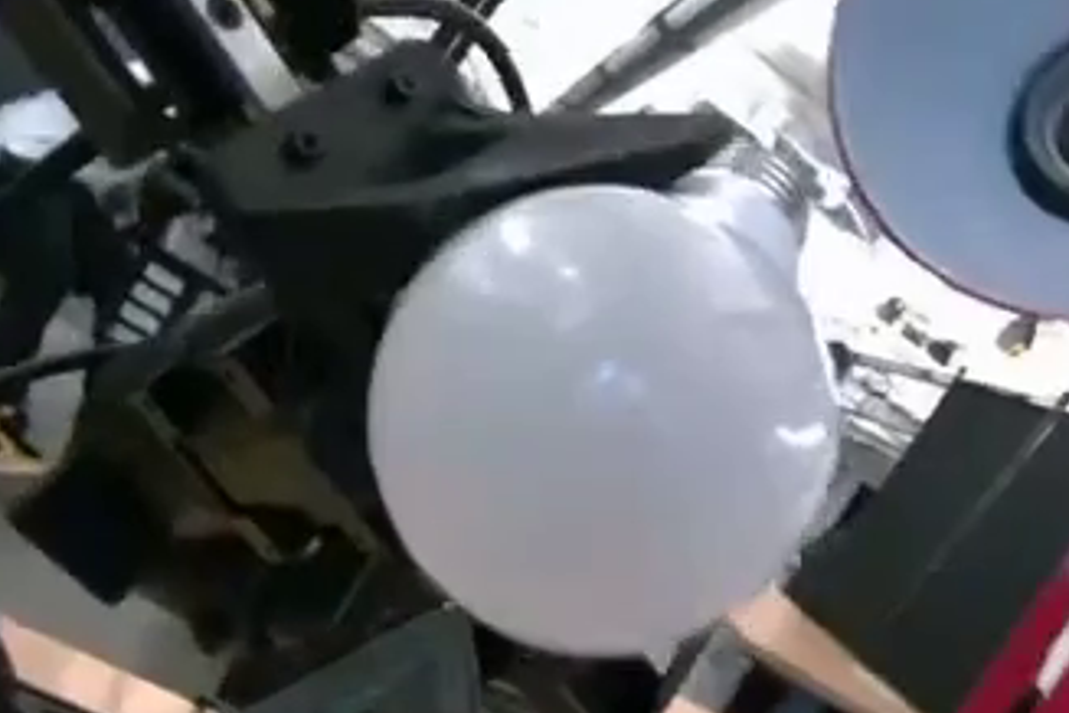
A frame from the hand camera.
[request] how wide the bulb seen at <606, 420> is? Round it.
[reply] It's about 2 in across.
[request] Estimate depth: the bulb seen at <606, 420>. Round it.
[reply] Estimated at 5 in.
